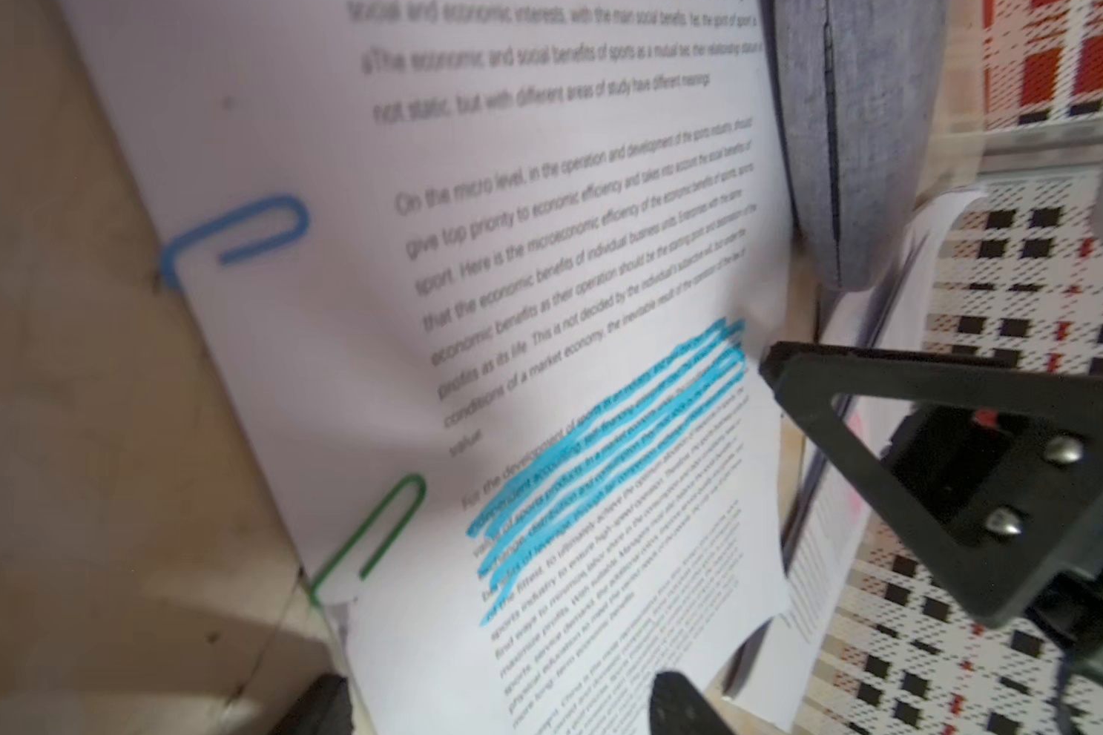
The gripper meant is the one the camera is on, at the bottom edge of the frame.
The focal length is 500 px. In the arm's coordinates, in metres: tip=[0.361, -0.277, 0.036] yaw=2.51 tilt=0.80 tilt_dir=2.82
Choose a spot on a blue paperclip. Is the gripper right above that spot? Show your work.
Blue paperclip: pixel (278, 202)
Going straight down, the gripper lands at: (423, 639)
Gap right in the picture ≈ -0.024 m
Gap up in the picture ≈ 0.082 m
Picture right, in the arm's axes = (cos(yaw), sin(yaw)) = (cos(2.51), sin(2.51)) = (-0.807, 0.590)
Picture up, in the arm's axes = (-sin(yaw), cos(yaw)) = (-0.590, -0.807)
Move = gap right · picture right + gap up · picture up = -0.024 · (-0.807, 0.590) + 0.082 · (-0.590, -0.807) = (-0.029, -0.080) m
New position = tip + move = (0.361, -0.277) + (-0.029, -0.080) = (0.332, -0.357) m
Length of the move = √((-0.029)² + (-0.080)²) = 0.085 m
Lined up (within 0.02 m)? 0.085 ≥ 0.02, so no
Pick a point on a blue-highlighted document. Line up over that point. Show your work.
Blue-highlighted document: pixel (461, 183)
Going straight down, the gripper lands at: (423, 639)
Gap right in the picture ≈ 0.009 m
Gap up in the picture ≈ 0.089 m
Picture right, in the arm's axes = (cos(yaw), sin(yaw)) = (cos(2.51), sin(2.51)) = (-0.807, 0.590)
Picture up, in the arm's axes = (-sin(yaw), cos(yaw)) = (-0.590, -0.807)
Move = gap right · picture right + gap up · picture up = 0.009 · (-0.807, 0.590) + 0.089 · (-0.590, -0.807) = (-0.060, -0.067) m
New position = tip + move = (0.361, -0.277) + (-0.060, -0.067) = (0.301, -0.344) m
Length of the move = √((-0.060)² + (-0.067)²) = 0.090 m
Lined up before the move (within 0.02 m)? 0.090 ≥ 0.02, so no
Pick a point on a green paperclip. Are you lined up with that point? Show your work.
Green paperclip: pixel (412, 480)
Going straight down, the gripper lands at: (423, 639)
Gap right in the picture ≈ -0.002 m
Gap up in the picture ≈ 0.036 m
Picture right, in the arm's axes = (cos(yaw), sin(yaw)) = (cos(2.51), sin(2.51)) = (-0.807, 0.590)
Picture up, in the arm's axes = (-sin(yaw), cos(yaw)) = (-0.590, -0.807)
Move = gap right · picture right + gap up · picture up = -0.002 · (-0.807, 0.590) + 0.036 · (-0.590, -0.807) = (-0.020, -0.030) m
New position = tip + move = (0.361, -0.277) + (-0.020, -0.030) = (0.341, -0.307) m
Length of the move = √((-0.020)² + (-0.030)²) = 0.036 m
Lined up (within 0.02 m)? 0.036 ≥ 0.02, so no
